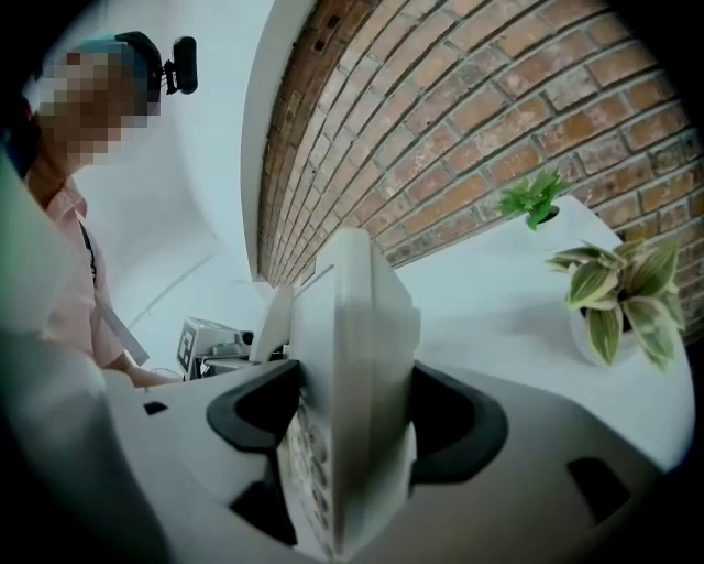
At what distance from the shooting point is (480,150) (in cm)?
21.6

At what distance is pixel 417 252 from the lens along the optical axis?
18.04 inches

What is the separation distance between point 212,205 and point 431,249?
1.68 m

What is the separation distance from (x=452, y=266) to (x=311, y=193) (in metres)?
0.53

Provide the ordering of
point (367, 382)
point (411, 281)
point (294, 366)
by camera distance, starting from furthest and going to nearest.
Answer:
point (411, 281) > point (294, 366) > point (367, 382)

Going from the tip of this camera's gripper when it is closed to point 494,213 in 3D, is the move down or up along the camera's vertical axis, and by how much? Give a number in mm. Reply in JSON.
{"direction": "up", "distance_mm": 192}

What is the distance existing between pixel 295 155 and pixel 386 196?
0.37 m

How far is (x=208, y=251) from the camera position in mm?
1906

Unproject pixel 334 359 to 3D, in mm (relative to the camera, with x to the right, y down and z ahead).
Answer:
(-7, 31, 61)

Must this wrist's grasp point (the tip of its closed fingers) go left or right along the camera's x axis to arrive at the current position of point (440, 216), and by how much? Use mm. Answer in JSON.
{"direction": "right", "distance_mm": 216}

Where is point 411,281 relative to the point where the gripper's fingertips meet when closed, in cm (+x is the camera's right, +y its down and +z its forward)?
(15.5, -5.1, 29.1)

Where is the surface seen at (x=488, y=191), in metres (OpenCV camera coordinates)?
(0.272, -0.177, 0.252)

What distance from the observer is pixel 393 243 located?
0.49 meters

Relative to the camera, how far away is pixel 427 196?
0.34 metres

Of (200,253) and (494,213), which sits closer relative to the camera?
(494,213)

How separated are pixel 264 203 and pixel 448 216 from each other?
907 millimetres

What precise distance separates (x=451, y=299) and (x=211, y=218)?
228.6cm

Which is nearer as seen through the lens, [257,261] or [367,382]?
[367,382]

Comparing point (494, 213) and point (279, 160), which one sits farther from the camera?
point (279, 160)

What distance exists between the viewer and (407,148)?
297mm

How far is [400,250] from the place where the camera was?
49.0 cm

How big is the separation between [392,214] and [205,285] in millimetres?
2529

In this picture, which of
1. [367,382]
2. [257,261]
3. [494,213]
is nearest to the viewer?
[367,382]

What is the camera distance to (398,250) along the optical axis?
494mm

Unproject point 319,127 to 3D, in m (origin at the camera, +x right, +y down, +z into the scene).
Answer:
(-0.092, -0.436, 0.371)

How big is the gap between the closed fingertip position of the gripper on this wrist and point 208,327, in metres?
0.17

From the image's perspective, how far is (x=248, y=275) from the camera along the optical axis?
1924 mm
